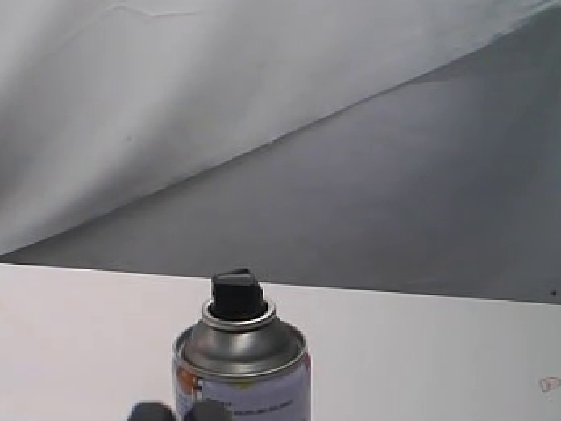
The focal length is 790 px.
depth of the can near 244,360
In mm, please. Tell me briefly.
Relative to the camera, the can near 244,360 sits at a depth of 323 mm.
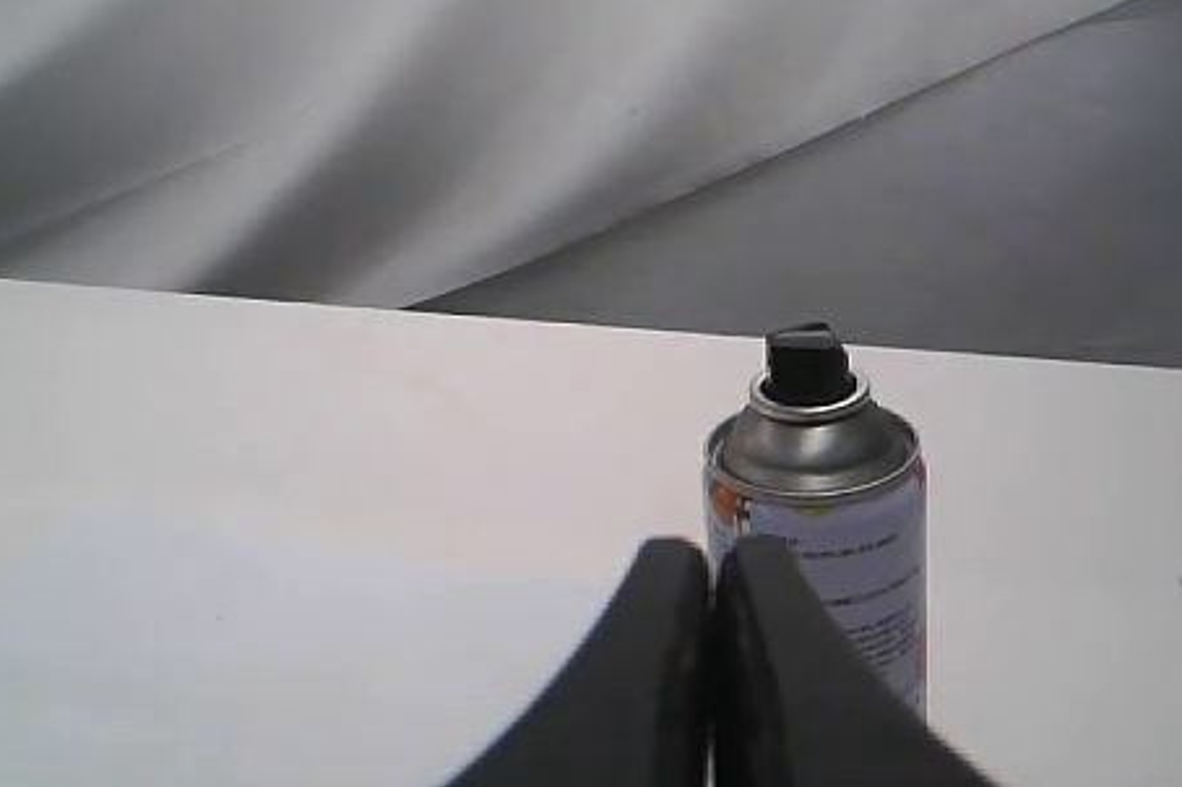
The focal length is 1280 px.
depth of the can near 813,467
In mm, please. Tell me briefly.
Relative to the camera, the can near 813,467 sits at a depth of 324 mm.
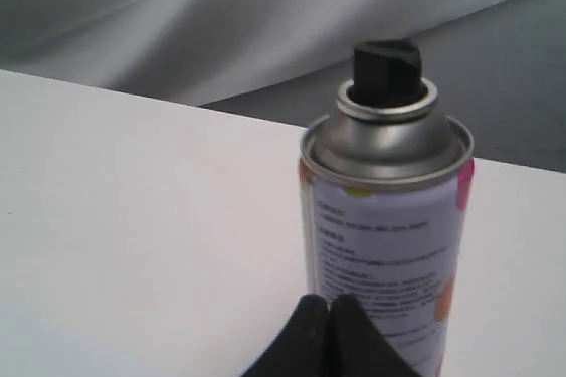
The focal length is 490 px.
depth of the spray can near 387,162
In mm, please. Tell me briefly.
Relative to the camera, the spray can near 387,162 sits at a depth of 146 mm.
